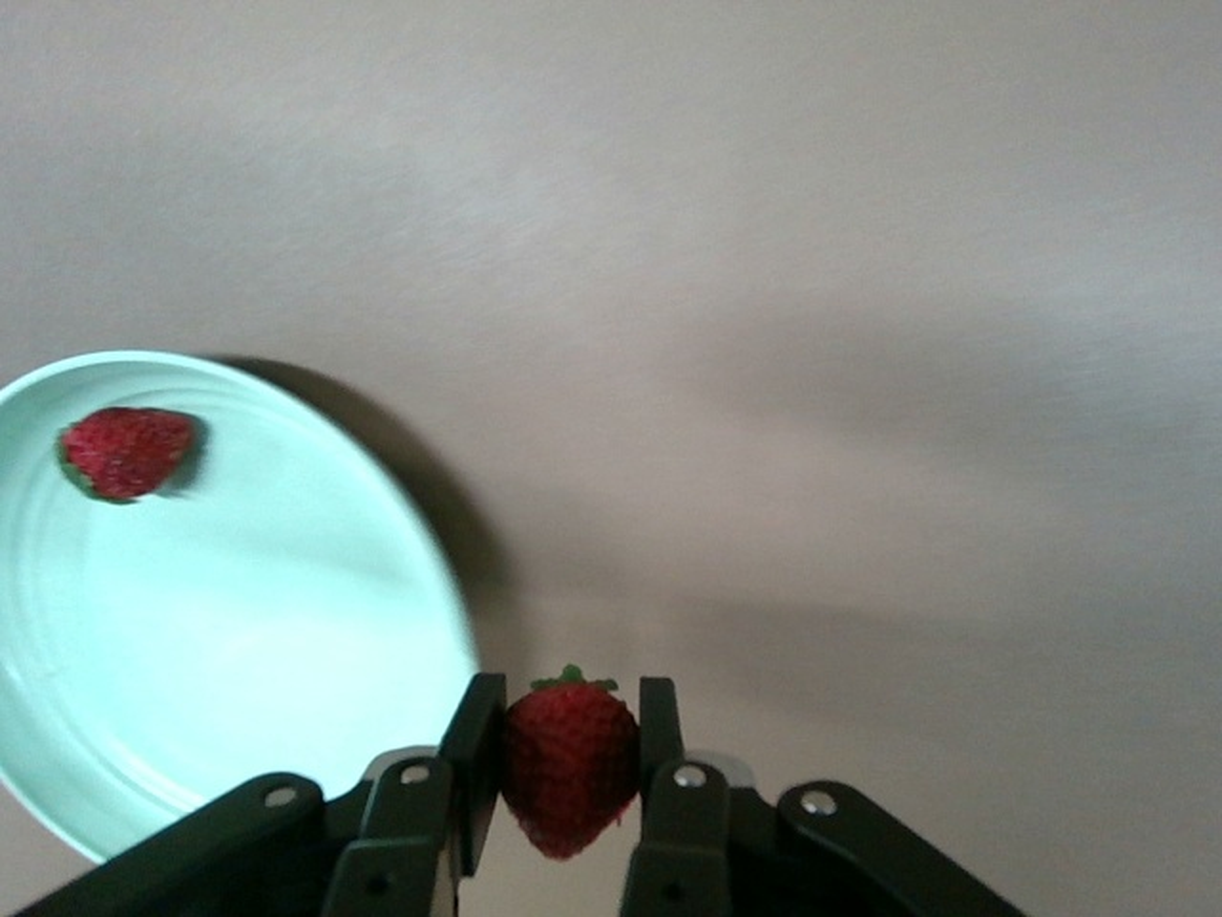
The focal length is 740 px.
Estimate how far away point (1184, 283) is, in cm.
19.0
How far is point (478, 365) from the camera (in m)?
0.225
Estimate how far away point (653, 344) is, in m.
0.215
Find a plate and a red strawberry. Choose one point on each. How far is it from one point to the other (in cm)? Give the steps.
Plate: at (260, 619), depth ≈ 25.5 cm
Red strawberry: at (569, 782), depth ≈ 14.1 cm
Offset across the image ≈ 11.5 cm
Depth offset = 25.5 − 14.1 = 11.4 cm
Distance = √(offset across the image² + depth offset²) = √(11.5² + 11.4²) = 16.2 cm
